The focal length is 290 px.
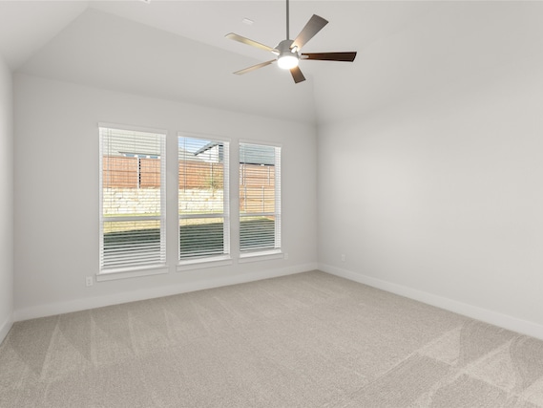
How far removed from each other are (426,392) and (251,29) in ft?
12.9

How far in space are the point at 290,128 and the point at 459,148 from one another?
2866 millimetres

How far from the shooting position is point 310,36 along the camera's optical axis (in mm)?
2307

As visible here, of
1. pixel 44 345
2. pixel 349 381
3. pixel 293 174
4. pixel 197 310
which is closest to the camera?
pixel 349 381

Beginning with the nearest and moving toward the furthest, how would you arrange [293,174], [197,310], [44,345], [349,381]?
[349,381] < [44,345] < [197,310] < [293,174]

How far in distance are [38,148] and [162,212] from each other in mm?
1648

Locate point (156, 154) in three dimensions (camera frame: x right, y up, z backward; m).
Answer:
(-1.70, 0.74, -4.29)

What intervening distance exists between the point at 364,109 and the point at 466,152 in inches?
69.4

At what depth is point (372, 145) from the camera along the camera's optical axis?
4.70 metres

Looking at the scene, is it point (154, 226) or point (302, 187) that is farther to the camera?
point (302, 187)

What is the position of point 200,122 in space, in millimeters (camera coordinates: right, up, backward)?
(-1122, 1287, -4591)

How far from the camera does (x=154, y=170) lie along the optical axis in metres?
4.28

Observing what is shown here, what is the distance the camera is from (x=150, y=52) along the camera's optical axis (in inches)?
142

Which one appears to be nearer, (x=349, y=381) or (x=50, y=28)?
(x=349, y=381)

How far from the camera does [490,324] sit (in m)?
3.24

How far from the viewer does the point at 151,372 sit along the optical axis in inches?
93.7

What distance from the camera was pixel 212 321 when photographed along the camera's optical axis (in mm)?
3384

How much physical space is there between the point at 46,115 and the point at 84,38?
1038 mm

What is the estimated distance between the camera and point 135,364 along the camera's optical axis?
2492 mm

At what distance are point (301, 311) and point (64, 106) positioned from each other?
12.9 ft

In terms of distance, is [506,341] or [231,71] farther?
[231,71]

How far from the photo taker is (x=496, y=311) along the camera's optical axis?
3232mm

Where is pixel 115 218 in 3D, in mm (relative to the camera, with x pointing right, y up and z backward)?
(-2146, -197, -3996)
